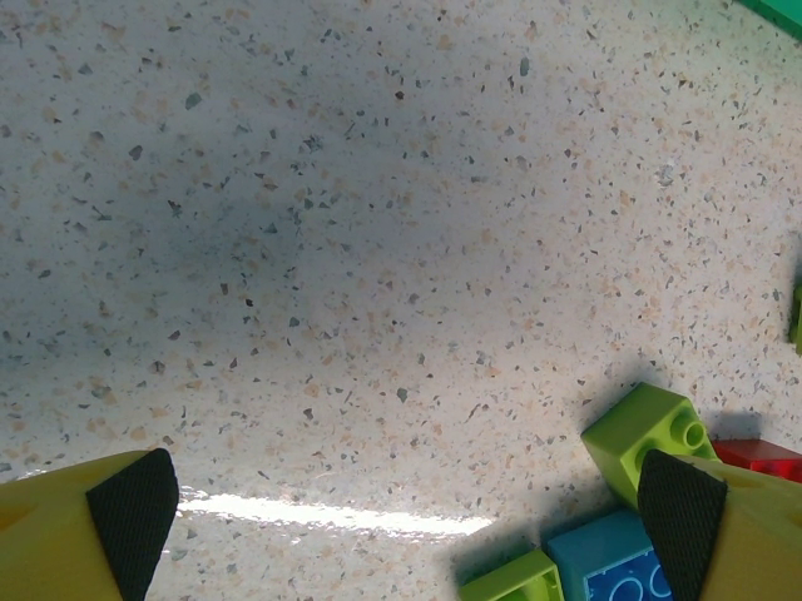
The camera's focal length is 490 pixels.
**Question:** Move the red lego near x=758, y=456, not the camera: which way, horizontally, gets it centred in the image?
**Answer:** left

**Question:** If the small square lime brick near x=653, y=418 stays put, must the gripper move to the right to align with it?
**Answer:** yes

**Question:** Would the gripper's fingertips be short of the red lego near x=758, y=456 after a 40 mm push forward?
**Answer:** yes

